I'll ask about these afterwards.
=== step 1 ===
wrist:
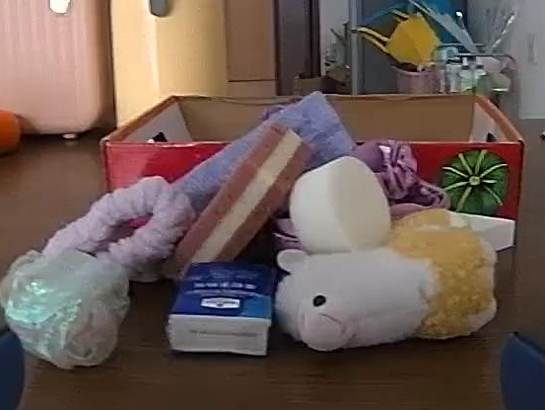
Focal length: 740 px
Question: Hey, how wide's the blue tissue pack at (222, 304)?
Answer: 5.4 centimeters

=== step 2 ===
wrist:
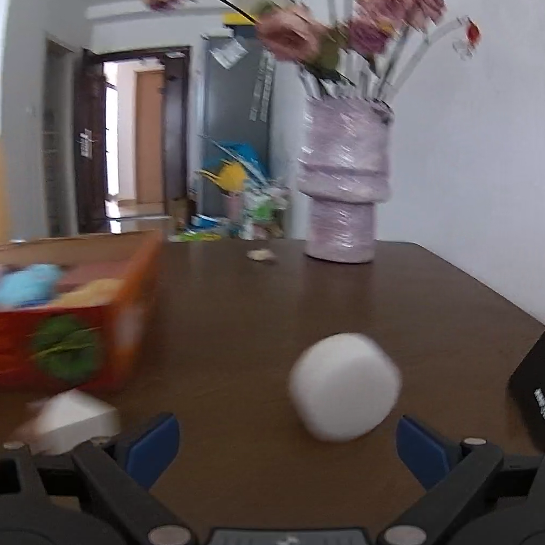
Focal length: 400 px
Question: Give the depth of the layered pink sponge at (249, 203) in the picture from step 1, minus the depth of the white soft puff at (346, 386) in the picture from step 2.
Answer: 20.4 centimeters

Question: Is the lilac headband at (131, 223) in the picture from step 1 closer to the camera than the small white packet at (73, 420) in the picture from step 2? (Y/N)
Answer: N

